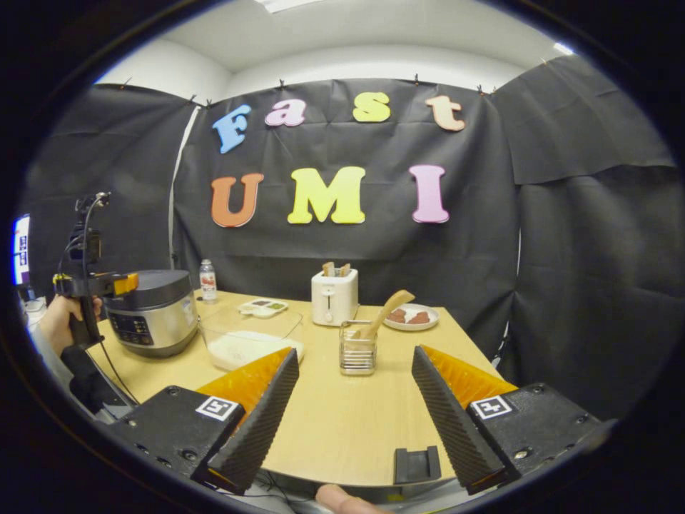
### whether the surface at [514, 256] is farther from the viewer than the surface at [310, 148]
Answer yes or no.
no

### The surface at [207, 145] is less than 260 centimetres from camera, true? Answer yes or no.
yes

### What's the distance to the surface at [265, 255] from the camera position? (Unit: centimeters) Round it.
105 centimetres

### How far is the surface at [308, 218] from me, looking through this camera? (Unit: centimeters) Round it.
104 centimetres

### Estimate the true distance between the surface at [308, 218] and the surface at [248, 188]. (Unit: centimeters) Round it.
38 centimetres

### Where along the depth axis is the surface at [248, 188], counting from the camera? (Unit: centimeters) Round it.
106 centimetres

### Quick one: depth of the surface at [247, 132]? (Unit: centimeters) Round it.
106 centimetres

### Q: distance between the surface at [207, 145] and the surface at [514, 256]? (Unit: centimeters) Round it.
186 centimetres

